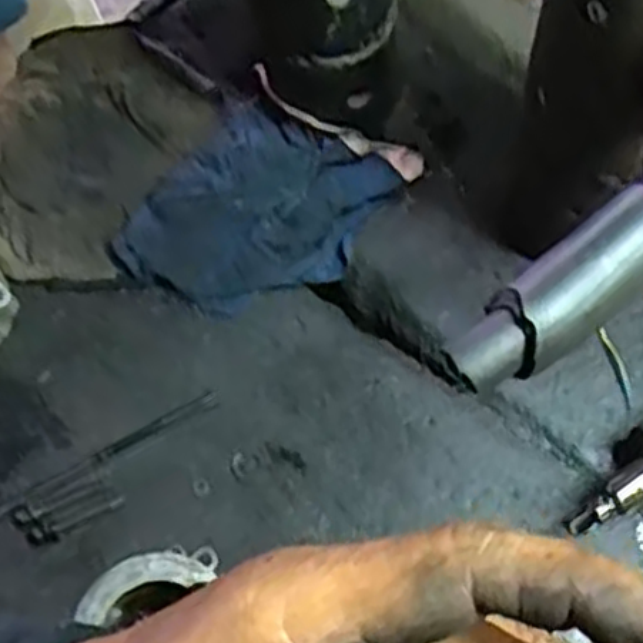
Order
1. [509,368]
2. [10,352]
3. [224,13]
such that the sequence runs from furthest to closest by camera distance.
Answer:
[224,13] → [10,352] → [509,368]

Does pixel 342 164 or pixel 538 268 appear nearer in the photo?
pixel 538 268

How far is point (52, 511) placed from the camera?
530mm

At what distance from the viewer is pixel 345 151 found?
0.587 metres

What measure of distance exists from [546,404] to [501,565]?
369 mm

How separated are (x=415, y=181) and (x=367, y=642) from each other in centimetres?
43.8

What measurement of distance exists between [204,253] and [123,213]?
0.053 meters

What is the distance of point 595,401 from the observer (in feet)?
1.729

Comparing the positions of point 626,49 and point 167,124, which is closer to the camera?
point 626,49

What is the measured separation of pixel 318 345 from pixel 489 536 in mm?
392

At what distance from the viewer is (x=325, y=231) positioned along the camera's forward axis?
57.9 cm

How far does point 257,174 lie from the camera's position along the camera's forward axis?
59.0cm

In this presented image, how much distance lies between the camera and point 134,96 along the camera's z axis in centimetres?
62.5

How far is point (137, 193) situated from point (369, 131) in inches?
5.69

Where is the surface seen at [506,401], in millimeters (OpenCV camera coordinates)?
(106, 45, 540)

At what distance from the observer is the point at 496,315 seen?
301 mm

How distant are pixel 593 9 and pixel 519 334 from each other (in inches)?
6.80

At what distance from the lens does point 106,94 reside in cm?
63.1

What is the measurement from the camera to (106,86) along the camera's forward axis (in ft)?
2.083

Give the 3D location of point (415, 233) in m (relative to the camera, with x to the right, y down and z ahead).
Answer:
(0.059, -0.054, 0.603)

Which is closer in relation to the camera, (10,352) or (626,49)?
(626,49)

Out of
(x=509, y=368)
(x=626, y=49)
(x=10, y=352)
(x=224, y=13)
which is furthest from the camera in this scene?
(x=224, y=13)

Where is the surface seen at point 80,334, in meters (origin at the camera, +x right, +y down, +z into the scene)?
(-0.141, 0.009, 0.590)
